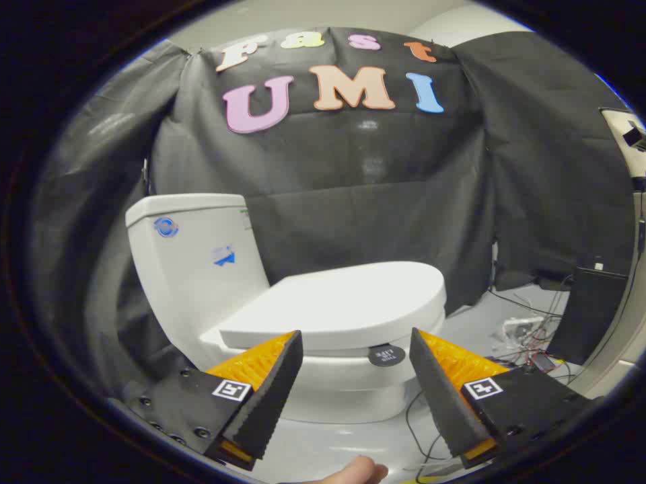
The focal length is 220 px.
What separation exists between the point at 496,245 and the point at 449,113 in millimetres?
808

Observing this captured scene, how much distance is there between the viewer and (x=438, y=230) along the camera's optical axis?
0.824 meters

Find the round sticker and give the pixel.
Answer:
(387, 355)

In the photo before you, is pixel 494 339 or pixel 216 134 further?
pixel 216 134

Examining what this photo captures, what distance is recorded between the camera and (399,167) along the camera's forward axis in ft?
2.591

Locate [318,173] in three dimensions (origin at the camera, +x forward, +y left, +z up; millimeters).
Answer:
(762, 23, 281)

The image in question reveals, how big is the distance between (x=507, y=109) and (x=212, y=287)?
1.541 meters

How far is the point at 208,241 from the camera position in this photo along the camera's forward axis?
17.60 inches

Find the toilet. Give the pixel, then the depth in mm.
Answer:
(208, 269), 425 mm

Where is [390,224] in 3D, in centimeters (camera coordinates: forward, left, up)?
(80.7, -25.4, 7.7)

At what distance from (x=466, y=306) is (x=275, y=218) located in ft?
3.215

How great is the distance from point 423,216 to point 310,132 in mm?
584

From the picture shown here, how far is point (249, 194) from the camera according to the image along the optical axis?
737mm

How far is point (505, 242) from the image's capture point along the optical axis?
879 millimetres

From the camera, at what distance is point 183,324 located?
32.5cm

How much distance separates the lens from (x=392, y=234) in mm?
809

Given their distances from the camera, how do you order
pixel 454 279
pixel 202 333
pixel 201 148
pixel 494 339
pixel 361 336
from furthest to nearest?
pixel 454 279 → pixel 201 148 → pixel 494 339 → pixel 202 333 → pixel 361 336

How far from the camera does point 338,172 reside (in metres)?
0.769

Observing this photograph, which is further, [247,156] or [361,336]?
[247,156]
